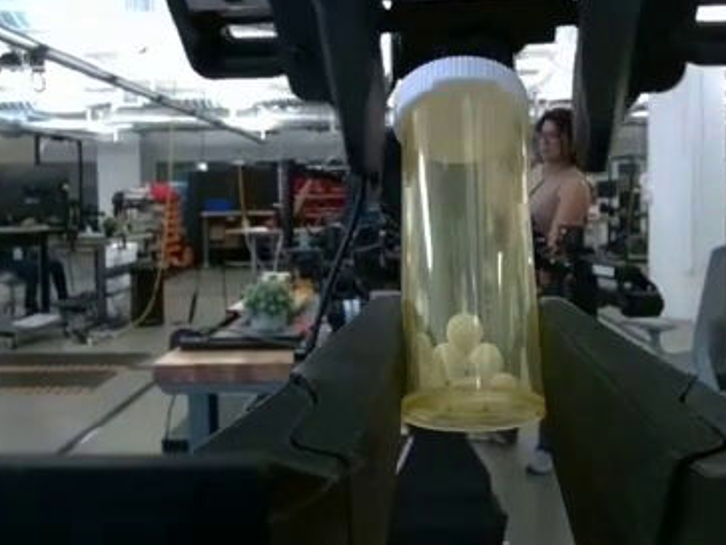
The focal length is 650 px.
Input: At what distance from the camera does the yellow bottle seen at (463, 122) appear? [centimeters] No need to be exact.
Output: The camera is 11 cm from the yellow bottle seen at (463, 122).
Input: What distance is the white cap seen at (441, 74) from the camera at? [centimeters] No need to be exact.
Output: Looks like 12 cm.
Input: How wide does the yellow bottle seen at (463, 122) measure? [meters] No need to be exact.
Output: roughly 0.02 m
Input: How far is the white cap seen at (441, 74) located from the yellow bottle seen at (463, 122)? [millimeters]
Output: Just about 12 mm.
